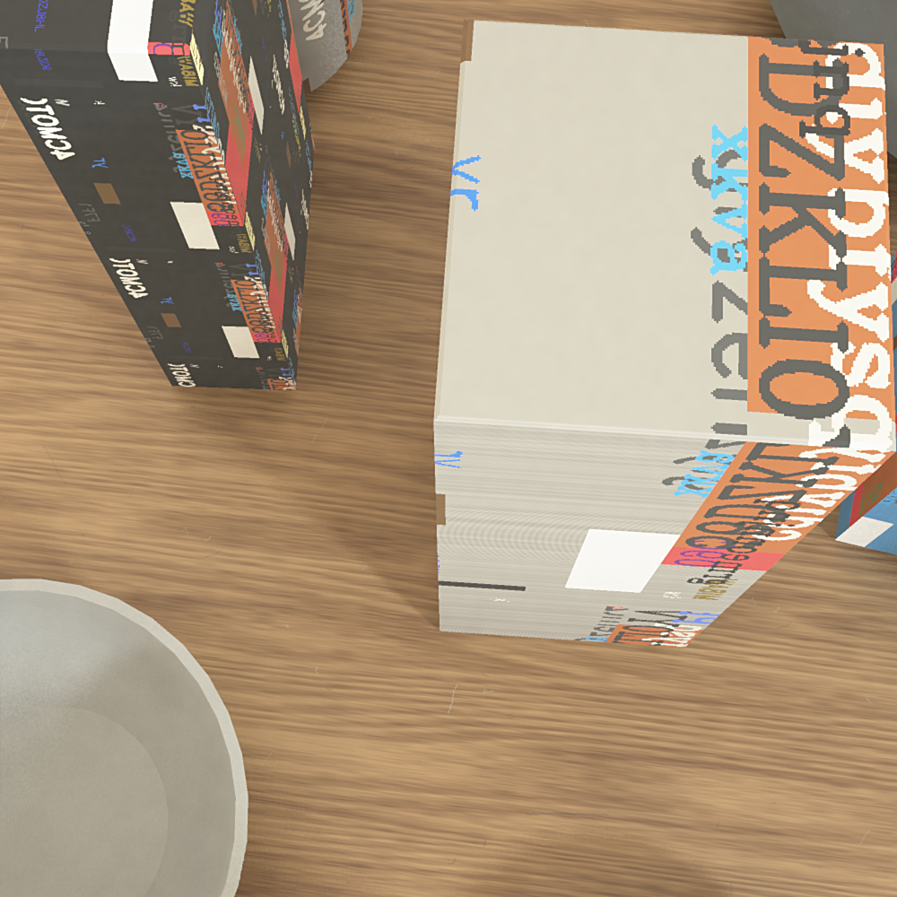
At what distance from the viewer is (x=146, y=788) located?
14.58 inches

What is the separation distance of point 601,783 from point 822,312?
0.202m

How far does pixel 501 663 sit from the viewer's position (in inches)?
15.16

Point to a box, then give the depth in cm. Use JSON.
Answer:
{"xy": [654, 322], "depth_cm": 20.9}

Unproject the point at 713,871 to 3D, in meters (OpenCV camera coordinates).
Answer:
(0.072, 0.115, 0.368)

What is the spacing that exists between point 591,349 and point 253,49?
142mm

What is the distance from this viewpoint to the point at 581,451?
21.5cm

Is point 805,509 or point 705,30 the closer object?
point 805,509

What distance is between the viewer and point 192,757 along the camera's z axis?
1.190ft

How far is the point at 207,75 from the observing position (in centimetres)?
25.7

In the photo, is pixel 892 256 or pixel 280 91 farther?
pixel 892 256

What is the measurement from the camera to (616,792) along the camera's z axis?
1.229 feet

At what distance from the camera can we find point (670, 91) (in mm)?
221

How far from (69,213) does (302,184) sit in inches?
3.09

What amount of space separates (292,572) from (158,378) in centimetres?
7.4

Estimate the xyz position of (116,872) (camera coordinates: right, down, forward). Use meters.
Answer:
(-0.089, 0.114, 0.364)

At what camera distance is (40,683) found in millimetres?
374

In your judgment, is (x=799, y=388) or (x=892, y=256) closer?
(x=799, y=388)
